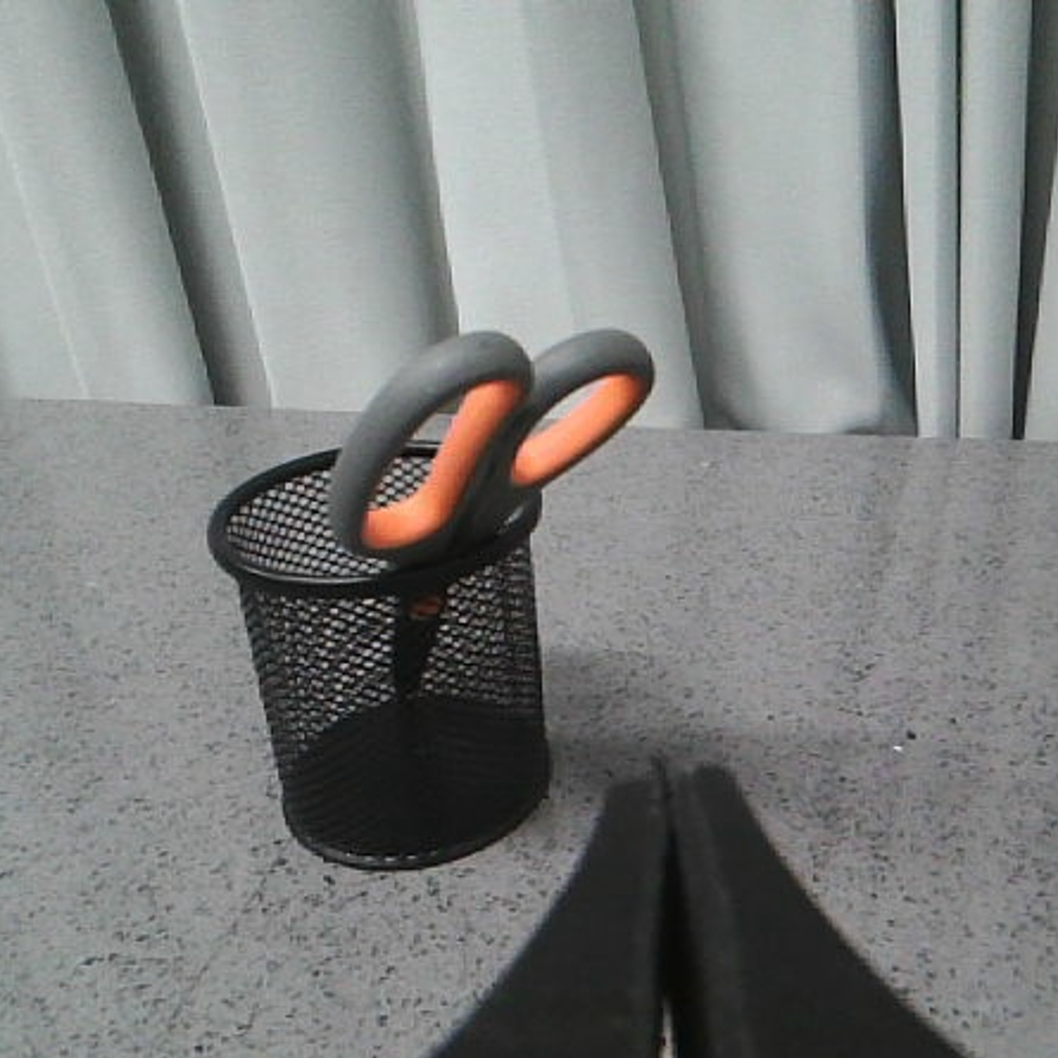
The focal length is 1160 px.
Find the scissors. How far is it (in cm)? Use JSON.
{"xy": [493, 462], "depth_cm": 26.3}
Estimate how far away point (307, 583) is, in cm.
28.3
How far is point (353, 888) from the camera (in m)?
0.324
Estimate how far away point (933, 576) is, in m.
0.467
